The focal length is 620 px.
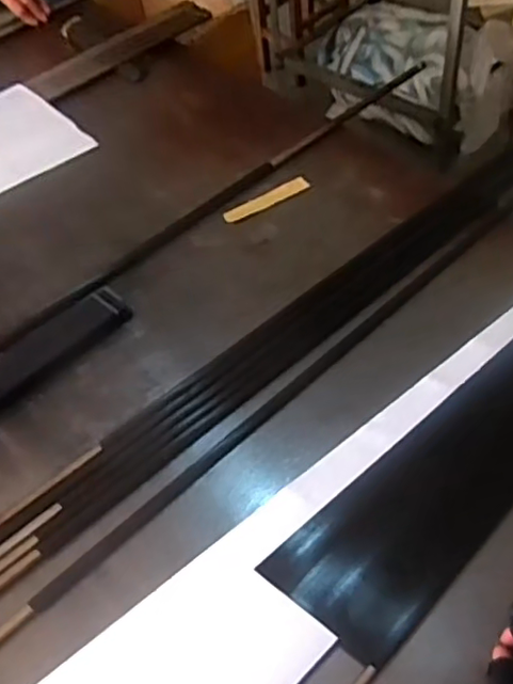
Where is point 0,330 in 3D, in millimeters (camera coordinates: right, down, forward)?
(-337, 0, 906)

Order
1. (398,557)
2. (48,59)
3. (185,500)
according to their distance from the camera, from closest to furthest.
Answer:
(398,557)
(185,500)
(48,59)

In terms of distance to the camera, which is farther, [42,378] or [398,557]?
[42,378]

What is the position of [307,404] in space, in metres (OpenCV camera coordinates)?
(0.063, 0.081, 0.743)

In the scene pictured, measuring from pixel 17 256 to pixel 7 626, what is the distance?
0.564m

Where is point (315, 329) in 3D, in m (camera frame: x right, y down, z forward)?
(0.078, -0.008, 0.812)

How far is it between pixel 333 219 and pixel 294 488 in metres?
0.441

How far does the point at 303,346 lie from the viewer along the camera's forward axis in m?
0.798

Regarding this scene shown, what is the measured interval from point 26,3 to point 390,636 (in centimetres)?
132.1

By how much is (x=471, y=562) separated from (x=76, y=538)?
0.421 metres

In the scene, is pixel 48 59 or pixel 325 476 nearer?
pixel 325 476

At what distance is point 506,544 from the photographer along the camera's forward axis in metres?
0.587

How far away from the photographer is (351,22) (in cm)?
252.9

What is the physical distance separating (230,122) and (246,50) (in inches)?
24.40

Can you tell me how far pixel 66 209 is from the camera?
3.478 feet

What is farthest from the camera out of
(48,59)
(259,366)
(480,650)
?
(48,59)

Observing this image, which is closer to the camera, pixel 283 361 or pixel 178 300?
pixel 283 361

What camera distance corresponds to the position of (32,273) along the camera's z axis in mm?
980

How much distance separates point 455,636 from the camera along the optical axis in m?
0.525

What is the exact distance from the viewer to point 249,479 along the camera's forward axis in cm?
67.7

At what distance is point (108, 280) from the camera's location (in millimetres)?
933

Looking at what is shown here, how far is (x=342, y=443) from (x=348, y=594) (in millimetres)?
189

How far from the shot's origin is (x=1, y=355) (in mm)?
861
